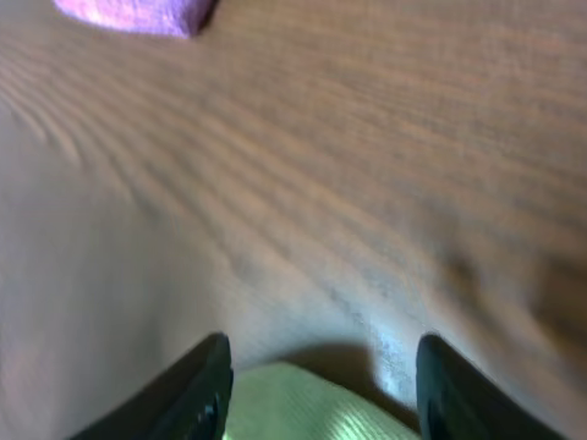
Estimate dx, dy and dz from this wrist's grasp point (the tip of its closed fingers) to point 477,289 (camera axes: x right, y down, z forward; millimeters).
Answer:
(54, -12, 32)

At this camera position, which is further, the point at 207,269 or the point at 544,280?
the point at 207,269

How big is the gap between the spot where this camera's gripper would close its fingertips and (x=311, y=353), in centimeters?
6.6

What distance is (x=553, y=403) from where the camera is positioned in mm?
110

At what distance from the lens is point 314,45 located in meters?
0.18

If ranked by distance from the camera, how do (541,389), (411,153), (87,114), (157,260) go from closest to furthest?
(541,389)
(411,153)
(157,260)
(87,114)

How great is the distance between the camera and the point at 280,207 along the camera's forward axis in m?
0.18

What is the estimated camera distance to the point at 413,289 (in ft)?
0.46

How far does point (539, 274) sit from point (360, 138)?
0.271 feet

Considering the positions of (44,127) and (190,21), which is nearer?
(190,21)

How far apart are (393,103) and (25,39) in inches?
14.92

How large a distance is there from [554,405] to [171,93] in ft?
0.77

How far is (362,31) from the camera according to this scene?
0.17 meters

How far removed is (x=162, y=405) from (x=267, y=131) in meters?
0.15

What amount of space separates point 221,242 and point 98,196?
0.12 metres

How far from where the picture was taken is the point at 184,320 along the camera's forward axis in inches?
7.92

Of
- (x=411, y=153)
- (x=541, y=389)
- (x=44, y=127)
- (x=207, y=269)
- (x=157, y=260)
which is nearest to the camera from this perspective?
(x=541, y=389)

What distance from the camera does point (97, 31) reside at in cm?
30.2

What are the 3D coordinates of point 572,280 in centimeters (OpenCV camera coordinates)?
(8.3, 1.8, 11.2)

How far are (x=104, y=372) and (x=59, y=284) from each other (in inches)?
3.04

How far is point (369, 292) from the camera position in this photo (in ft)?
0.49

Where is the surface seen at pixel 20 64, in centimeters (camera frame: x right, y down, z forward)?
(-24.6, -14.1, 37.1)

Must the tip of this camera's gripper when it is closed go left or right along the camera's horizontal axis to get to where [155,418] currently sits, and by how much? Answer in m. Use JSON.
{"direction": "left", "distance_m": 0.026}

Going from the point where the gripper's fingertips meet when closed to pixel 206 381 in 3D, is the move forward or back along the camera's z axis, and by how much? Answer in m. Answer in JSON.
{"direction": "back", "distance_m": 0.017}

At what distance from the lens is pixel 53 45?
1.116 ft

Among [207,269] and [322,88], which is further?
[207,269]

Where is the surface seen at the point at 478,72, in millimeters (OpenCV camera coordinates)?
(67, -53, 138)
